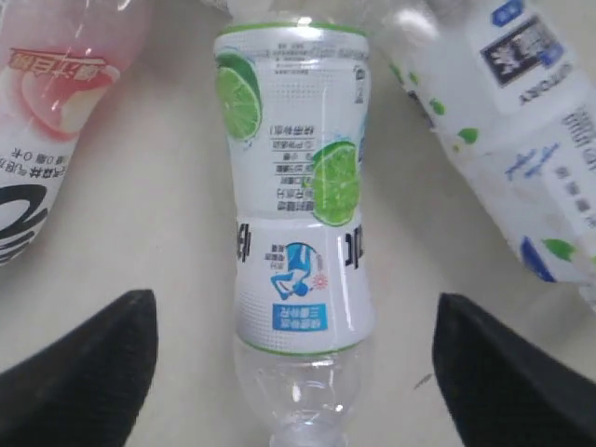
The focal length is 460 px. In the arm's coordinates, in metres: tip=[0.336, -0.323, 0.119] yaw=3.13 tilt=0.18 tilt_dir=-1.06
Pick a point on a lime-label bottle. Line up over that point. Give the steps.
Lime-label bottle: at (298, 234)
Spot straight below the gripper: (315, 245)
Error right in the picture ≈ -0.007 m
Error up in the picture ≈ 0.005 m
Picture right, in the arm's axes = (cos(yaw), sin(yaw)) = (cos(3.13), sin(3.13)) = (-1.000, 0.012)
Picture up, in the arm's axes = (-sin(yaw), cos(yaw)) = (-0.012, -1.000)
Move = error right * picture right + error up * picture up = -0.007 * (-1.000, 0.012) + 0.005 * (-0.012, -1.000) = (0.007, -0.005) m
New position = tip + move = (0.336, -0.323) + (0.007, -0.005) = (0.343, -0.328) m
Length of the move = sqrt(0.007^2 + (-0.005)^2) = 0.009 m
Already lined up (within 0.02 m)? 0.009 < 0.02, so yes
